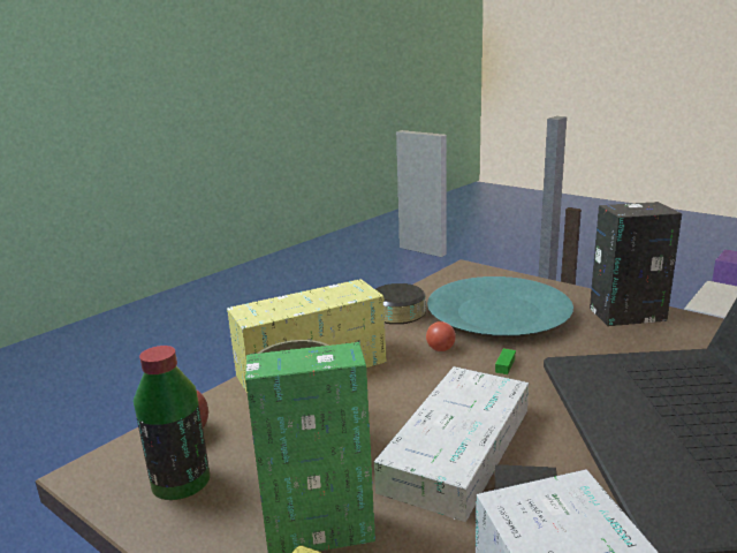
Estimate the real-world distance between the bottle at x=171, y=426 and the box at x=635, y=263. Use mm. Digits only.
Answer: 637
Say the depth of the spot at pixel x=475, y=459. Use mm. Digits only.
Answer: 582
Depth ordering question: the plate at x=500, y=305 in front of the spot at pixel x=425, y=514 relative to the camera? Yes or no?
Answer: No
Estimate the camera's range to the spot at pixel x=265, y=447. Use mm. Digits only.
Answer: 497
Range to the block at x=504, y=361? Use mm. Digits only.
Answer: 799
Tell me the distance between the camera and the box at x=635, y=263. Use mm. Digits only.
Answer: 869
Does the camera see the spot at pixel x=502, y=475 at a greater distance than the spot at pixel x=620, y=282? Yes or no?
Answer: No
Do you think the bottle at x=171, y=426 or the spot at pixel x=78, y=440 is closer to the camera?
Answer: bottle at x=171, y=426
